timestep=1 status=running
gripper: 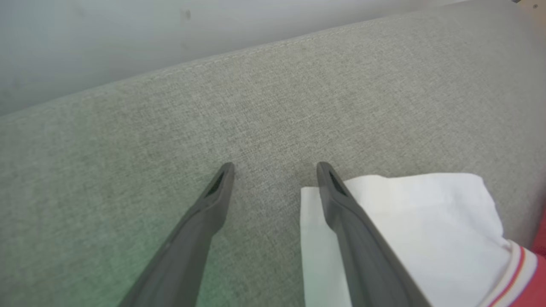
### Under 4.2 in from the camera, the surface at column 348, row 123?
no

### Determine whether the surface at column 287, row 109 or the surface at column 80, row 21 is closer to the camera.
the surface at column 287, row 109

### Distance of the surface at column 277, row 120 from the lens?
about 5.0 in

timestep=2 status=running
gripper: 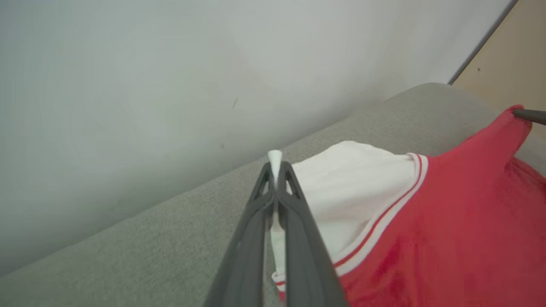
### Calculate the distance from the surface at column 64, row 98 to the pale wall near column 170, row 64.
about 4.1 in

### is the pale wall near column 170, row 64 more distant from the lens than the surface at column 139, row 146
no

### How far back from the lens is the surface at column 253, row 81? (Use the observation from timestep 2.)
about 12.6 in

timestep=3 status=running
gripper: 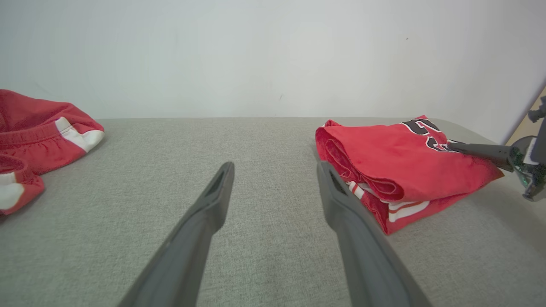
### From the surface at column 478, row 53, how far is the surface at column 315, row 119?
about 27.8 in

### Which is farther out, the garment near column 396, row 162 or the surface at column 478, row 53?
the surface at column 478, row 53

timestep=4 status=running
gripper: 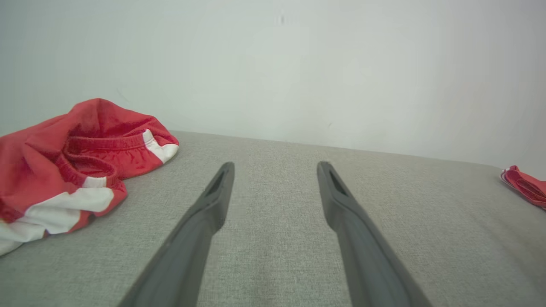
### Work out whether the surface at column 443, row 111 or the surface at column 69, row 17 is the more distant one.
the surface at column 443, row 111

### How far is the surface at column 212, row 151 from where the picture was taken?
about 13.7 in

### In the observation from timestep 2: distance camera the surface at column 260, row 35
about 10.7 in

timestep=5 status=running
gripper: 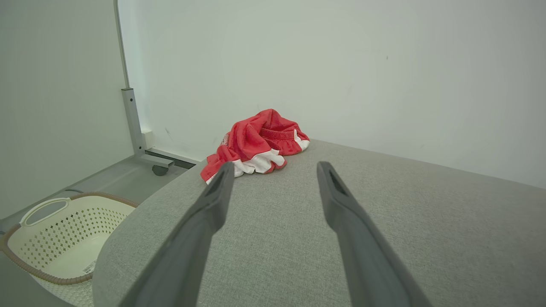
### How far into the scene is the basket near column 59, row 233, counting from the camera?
about 21.7 in

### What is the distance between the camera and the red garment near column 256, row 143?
about 14.9 in

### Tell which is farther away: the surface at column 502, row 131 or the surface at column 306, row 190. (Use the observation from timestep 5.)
the surface at column 502, row 131

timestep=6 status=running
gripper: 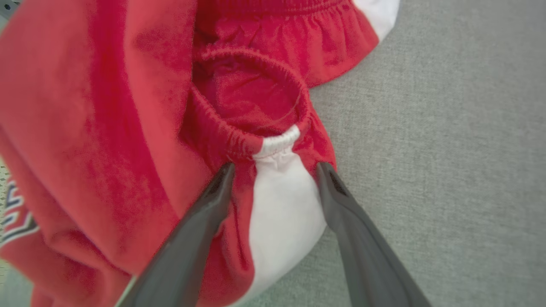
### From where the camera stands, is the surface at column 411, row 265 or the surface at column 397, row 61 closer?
the surface at column 411, row 265

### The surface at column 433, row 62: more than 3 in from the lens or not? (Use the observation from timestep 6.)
yes

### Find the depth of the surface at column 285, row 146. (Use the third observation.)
about 12.5 in

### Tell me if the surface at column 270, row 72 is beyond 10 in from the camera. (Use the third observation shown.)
yes

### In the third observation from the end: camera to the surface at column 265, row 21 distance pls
about 19.0 in

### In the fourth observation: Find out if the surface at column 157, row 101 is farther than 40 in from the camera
no

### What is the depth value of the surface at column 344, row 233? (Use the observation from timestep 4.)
about 2.9 in

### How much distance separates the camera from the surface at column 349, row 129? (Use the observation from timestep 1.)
about 5.4 in

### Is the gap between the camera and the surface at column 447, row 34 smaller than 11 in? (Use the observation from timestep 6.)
yes

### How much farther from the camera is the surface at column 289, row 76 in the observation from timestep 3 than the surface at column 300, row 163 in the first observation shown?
18.0 in

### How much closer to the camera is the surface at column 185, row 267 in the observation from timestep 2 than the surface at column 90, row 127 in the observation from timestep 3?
4.6 in

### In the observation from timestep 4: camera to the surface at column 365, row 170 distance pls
about 14.1 in

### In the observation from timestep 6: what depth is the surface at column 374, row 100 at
about 4.7 in

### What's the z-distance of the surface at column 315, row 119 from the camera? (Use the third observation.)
about 17.6 in

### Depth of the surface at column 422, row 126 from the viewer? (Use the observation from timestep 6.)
about 4.5 in

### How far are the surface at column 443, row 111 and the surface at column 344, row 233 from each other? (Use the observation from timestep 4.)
about 28.7 in

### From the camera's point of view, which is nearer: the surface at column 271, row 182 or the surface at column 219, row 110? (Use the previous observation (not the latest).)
the surface at column 271, row 182

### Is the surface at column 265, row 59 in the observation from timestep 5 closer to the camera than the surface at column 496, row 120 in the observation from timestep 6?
no

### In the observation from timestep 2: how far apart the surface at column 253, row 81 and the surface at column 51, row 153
about 10.1 in

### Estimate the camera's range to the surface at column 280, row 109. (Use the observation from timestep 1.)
about 5.1 in

